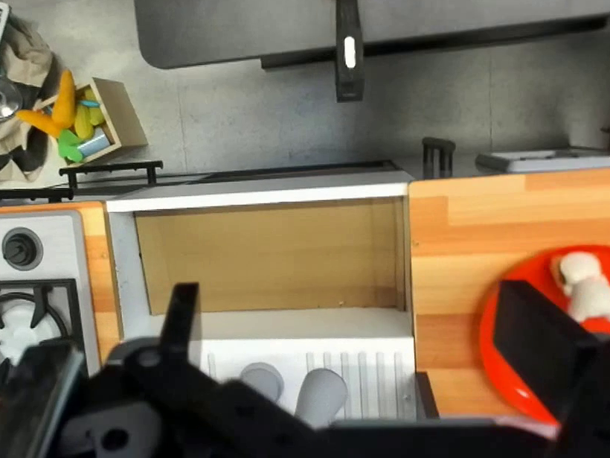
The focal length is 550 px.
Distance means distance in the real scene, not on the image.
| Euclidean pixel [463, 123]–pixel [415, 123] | 9.1 centimetres. |
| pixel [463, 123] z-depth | 110.3 centimetres. |
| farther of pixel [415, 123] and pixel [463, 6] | Pixel [415, 123]. |
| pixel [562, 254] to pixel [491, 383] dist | 14.8 centimetres. |
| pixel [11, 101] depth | 110.0 centimetres. |
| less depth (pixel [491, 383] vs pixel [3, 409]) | Pixel [3, 409]. |
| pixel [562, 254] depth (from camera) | 53.7 centimetres. |
